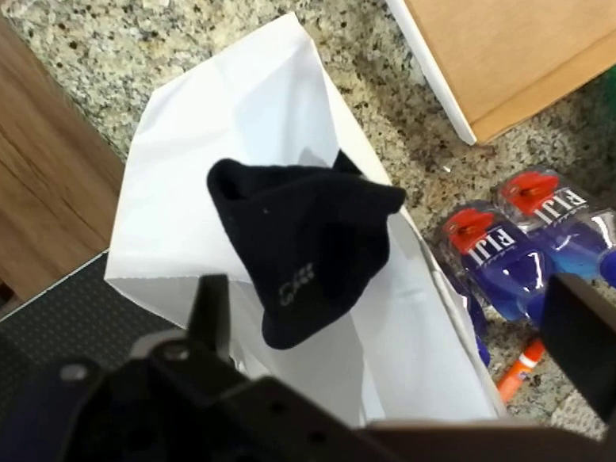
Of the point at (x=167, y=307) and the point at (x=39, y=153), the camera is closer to the point at (x=167, y=307).
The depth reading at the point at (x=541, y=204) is 558 mm.
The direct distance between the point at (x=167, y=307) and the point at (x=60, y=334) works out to 1510 mm.
